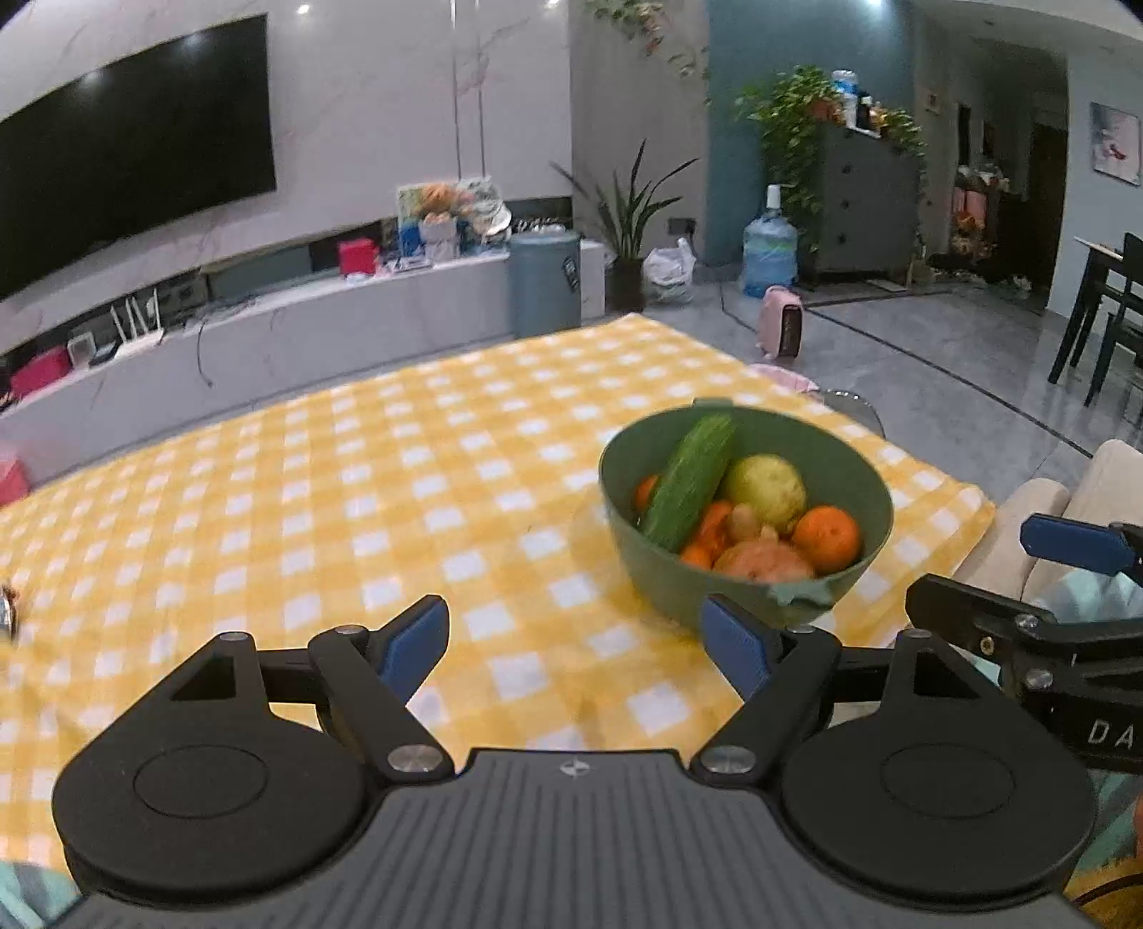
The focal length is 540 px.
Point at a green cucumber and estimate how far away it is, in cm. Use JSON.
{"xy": [684, 492], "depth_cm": 32.4}
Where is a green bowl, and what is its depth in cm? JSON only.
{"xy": [835, 475], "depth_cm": 36.4}
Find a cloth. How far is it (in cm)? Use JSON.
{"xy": [291, 520], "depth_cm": 42.5}
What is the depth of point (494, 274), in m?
1.82
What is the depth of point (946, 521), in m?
0.39
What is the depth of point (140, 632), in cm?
30.5
